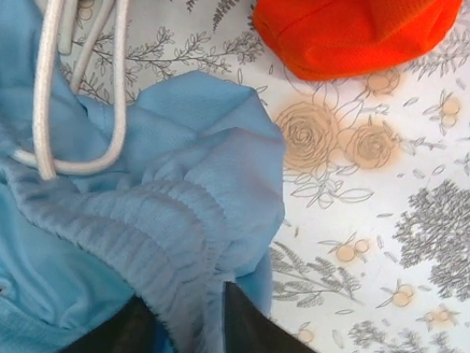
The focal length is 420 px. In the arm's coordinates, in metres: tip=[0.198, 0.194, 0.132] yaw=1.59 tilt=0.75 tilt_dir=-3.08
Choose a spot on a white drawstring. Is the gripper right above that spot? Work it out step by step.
White drawstring: at (41, 159)
Going straight down, the gripper lands at: (190, 293)
Gap right in the image ≈ -0.072 m
Gap up in the image ≈ 0.050 m
Image right, in the arm's axes = (cos(yaw), sin(yaw)) = (cos(1.59), sin(1.59)) = (-0.019, 1.000)
Image up, in the arm's axes = (-sin(yaw), cos(yaw)) = (-1.000, -0.019)
Move = gap right · image right + gap up · image up = -0.072 · (-0.019, 1.000) + 0.050 · (-1.000, -0.019) = (-0.049, -0.073) m
Goal = tip + move = (0.198, 0.194) + (-0.049, -0.073) = (0.149, 0.121) m
Length of the move = √((-0.049)² + (-0.073)²) = 0.088 m
Lined up (within 0.02 m)? 0.088 ≥ 0.02, so no
